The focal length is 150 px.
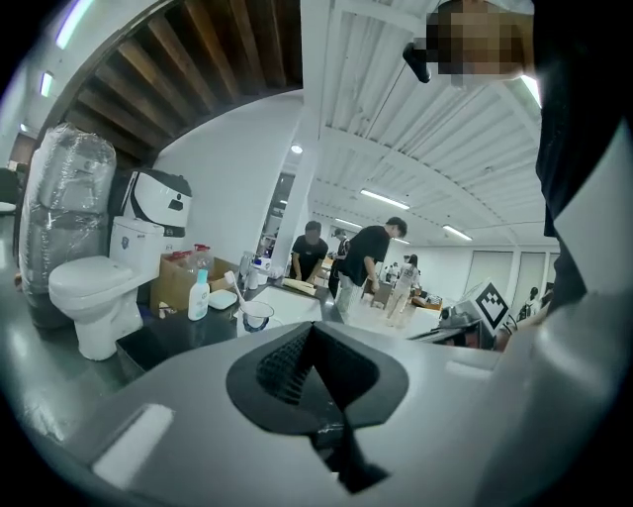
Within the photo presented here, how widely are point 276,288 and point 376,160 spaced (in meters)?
2.76

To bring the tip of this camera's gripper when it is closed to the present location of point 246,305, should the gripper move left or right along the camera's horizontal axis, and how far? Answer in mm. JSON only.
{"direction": "left", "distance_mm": 164}

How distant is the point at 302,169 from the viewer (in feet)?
7.23

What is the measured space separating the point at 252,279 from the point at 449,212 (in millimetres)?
4521

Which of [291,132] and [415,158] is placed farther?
[415,158]

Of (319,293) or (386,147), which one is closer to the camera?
(319,293)

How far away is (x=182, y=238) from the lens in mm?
1144

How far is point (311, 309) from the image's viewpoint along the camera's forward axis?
0.65m

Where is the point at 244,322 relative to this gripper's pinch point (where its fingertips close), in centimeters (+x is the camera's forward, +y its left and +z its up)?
(16.8, 15.5, -9.4)

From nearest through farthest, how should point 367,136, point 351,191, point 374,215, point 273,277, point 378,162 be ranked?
1. point 273,277
2. point 367,136
3. point 378,162
4. point 351,191
5. point 374,215

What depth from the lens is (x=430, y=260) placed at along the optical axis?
16.084 ft

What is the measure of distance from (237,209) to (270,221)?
327.4cm

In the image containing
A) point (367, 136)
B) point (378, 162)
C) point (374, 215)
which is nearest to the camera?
point (367, 136)

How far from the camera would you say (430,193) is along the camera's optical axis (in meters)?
2.65

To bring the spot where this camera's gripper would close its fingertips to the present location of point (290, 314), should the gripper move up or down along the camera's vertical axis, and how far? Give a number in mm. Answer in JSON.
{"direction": "down", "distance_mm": 188}

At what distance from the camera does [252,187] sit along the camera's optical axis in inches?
51.19

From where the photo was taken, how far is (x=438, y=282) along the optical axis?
442.9 cm

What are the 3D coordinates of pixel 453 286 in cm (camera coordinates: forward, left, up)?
(391.1, -464.9, -118.2)

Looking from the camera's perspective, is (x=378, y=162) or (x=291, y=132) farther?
(x=378, y=162)

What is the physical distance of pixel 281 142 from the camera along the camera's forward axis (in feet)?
4.32

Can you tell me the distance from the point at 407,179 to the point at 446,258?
3808 mm

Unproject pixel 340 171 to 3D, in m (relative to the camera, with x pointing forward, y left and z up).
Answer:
(3.117, -0.570, 1.807)

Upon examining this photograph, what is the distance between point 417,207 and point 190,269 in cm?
466.5

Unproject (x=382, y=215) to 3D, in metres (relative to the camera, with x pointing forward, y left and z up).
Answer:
(4.257, -2.031, 1.106)

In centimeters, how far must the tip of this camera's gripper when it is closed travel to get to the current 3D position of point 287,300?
62.3

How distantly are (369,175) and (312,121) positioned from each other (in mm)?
1744

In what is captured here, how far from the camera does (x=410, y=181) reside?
256.5 centimetres
